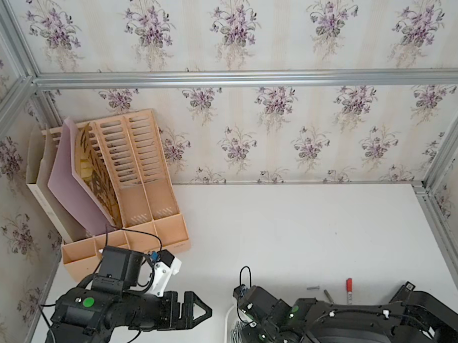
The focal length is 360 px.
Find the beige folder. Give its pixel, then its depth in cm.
(40, 165), 84.0 cm
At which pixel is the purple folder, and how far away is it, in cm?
(65, 184), 86.0 cm
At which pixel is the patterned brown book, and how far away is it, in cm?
(92, 170), 99.4 cm
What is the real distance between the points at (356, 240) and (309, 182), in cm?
27.9
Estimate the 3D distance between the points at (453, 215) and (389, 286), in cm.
39.2
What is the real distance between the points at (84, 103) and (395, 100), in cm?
89.9
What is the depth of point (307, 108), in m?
1.08
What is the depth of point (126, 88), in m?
1.02
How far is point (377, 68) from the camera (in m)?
0.98
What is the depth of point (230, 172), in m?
1.24
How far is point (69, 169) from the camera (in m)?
0.84
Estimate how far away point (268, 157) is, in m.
1.20
